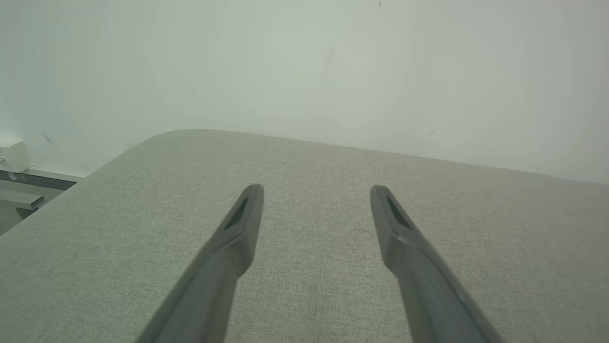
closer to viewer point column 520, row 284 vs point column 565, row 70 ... point column 520, row 284
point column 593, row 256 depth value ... 26.9 centimetres
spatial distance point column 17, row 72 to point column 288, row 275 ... 93.3 centimetres
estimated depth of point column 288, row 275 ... 22.7 centimetres
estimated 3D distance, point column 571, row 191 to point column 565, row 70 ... 32.6 centimetres
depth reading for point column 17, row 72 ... 67.2 centimetres
